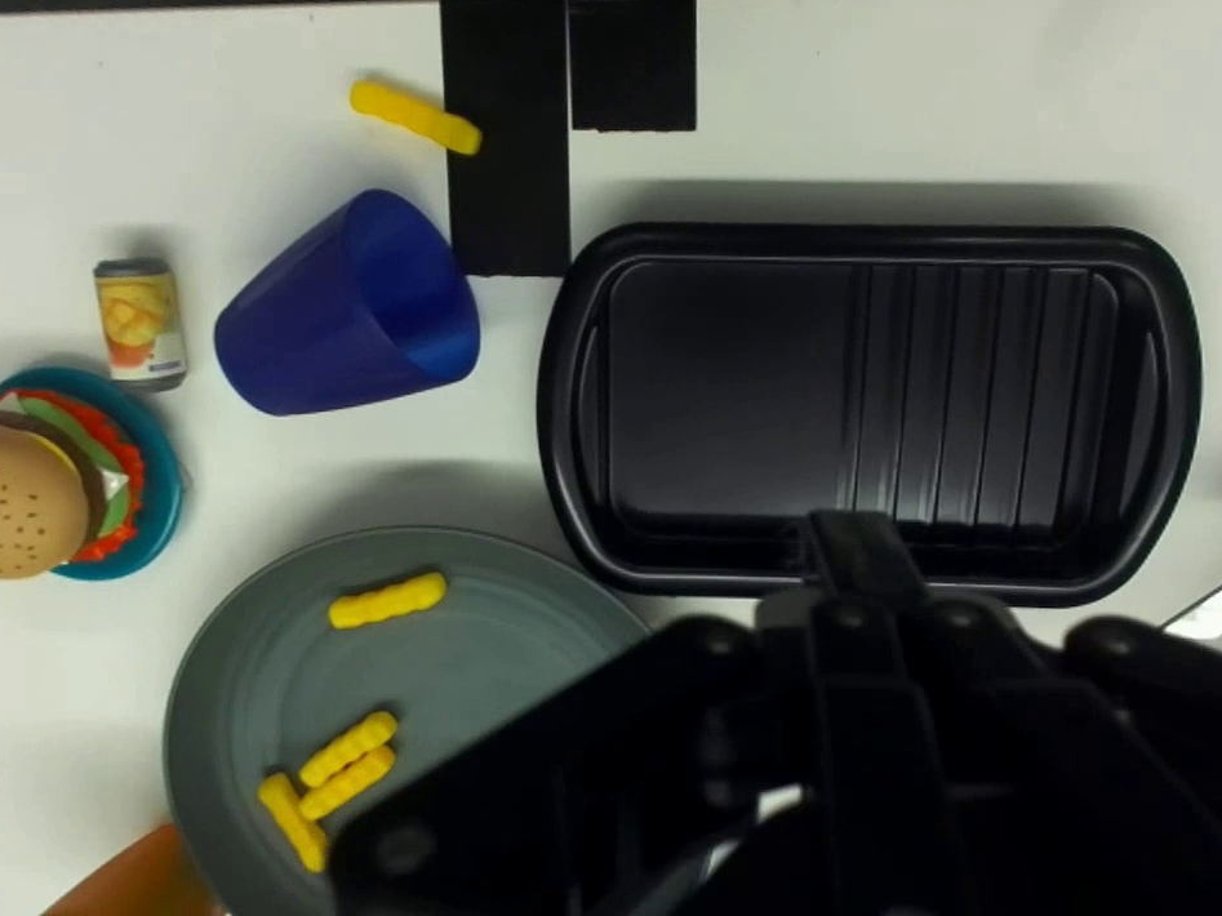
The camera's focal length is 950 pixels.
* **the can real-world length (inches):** 2.1
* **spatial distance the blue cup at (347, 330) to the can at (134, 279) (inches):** 4.8
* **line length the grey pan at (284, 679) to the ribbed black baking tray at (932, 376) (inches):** 12.9
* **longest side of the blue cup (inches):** 3.9
